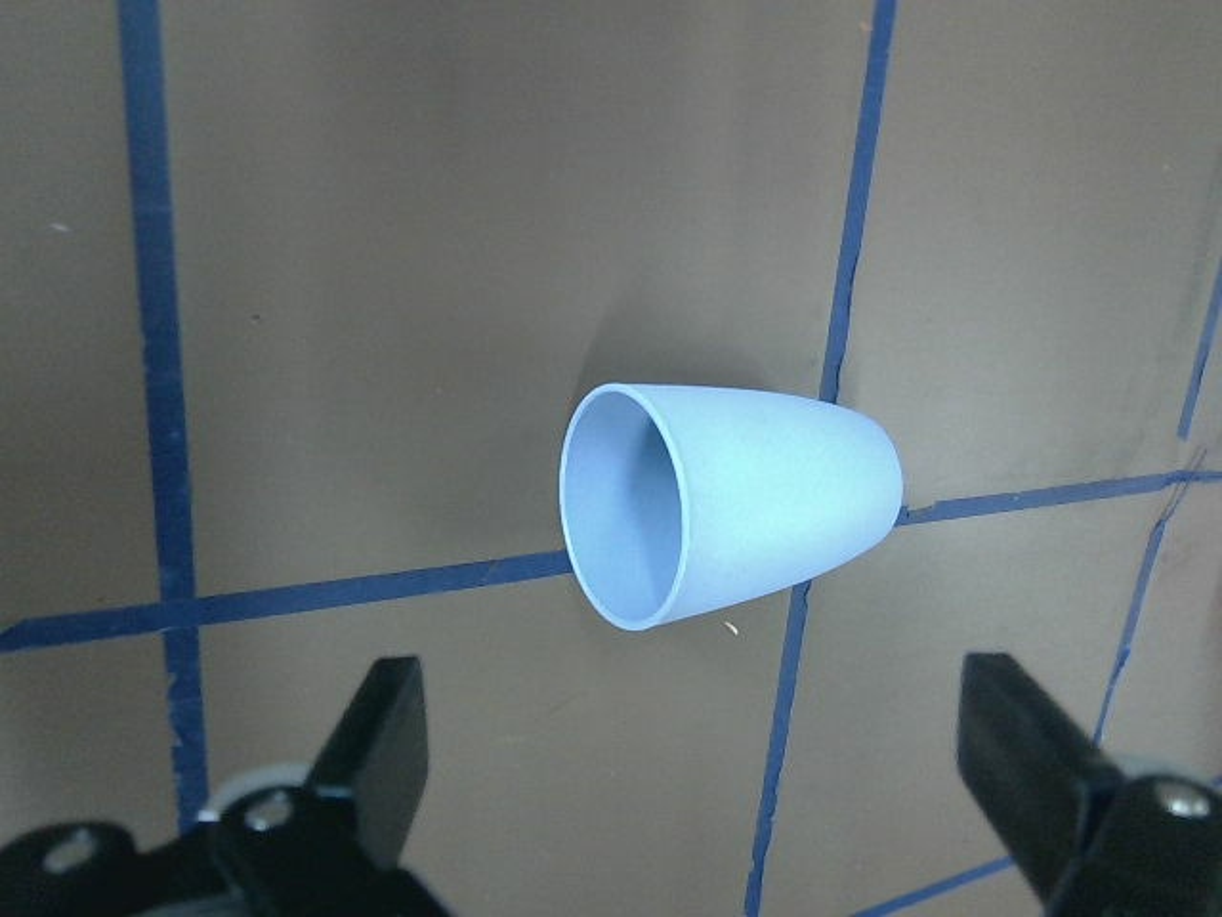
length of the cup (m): 0.123
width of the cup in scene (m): 0.071
